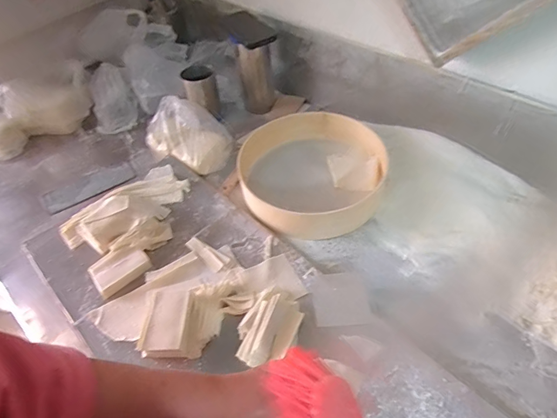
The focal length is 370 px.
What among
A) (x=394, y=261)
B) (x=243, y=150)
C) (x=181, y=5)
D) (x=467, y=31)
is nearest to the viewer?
(x=467, y=31)

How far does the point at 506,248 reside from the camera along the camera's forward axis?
65.0cm

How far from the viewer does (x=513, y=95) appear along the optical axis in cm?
64.1

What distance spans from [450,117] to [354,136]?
0.196 meters

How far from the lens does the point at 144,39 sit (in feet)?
3.324

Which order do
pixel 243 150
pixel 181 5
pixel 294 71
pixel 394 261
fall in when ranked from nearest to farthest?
pixel 394 261 < pixel 243 150 < pixel 294 71 < pixel 181 5

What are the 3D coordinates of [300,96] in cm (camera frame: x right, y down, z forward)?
(5.9, -30.1, 99.7)

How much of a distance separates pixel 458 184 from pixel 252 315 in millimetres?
470

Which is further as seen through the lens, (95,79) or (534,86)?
(95,79)

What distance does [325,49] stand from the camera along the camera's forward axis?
2.847ft

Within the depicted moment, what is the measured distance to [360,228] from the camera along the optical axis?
2.344 ft

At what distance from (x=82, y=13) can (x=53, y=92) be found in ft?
0.705

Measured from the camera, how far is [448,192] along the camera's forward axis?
722 millimetres

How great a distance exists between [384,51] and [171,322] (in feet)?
2.140

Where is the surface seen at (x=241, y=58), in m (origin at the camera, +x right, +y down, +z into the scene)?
(-0.091, -0.369, 0.909)

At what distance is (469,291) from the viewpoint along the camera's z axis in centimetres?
61.5

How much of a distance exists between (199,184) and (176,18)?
2.257 feet

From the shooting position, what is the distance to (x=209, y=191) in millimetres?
793

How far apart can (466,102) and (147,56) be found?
825 mm

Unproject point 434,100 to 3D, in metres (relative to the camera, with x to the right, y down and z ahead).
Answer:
(0.313, -0.218, 0.744)

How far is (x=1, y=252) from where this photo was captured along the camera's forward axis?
0.722 meters

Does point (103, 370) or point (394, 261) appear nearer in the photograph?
point (103, 370)

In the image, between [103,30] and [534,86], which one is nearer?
[534,86]
